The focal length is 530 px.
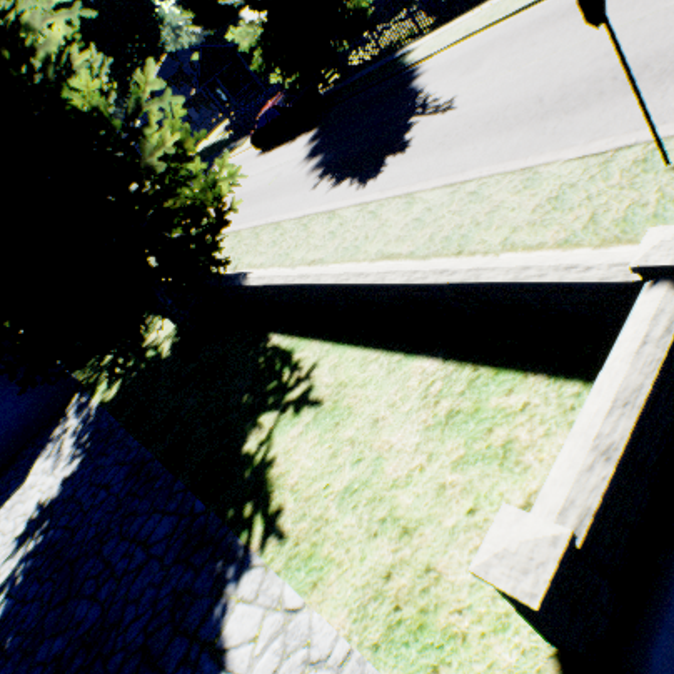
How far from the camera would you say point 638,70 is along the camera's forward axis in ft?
26.5

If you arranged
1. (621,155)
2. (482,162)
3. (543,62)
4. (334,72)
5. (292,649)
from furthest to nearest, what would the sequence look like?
(334,72) → (543,62) → (482,162) → (621,155) → (292,649)

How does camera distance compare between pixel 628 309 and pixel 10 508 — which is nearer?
pixel 628 309

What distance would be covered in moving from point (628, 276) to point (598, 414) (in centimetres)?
136

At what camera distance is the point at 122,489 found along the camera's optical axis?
9.09 meters

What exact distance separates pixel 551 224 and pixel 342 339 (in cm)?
329

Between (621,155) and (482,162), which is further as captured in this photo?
(482,162)

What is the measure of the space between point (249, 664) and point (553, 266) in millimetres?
4464

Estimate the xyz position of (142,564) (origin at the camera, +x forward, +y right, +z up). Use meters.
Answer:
(7.19, -2.50, -2.89)

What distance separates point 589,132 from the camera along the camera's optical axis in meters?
7.72

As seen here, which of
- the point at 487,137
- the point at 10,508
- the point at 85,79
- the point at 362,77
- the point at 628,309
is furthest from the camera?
the point at 362,77

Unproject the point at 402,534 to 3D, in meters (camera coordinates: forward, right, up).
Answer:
(4.93, 0.58, -1.73)

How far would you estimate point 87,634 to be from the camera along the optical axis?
271 inches

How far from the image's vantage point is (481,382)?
5.59m

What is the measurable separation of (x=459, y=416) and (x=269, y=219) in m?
11.7

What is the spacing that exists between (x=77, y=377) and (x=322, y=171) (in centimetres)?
980

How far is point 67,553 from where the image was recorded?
8729 millimetres

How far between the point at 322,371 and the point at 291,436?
109cm

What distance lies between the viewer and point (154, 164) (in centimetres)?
1019

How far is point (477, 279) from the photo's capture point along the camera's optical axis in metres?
5.46

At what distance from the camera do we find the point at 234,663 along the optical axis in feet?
16.9

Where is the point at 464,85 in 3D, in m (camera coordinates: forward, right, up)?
(13.12, 3.27, 6.46)

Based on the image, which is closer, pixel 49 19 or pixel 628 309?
pixel 628 309
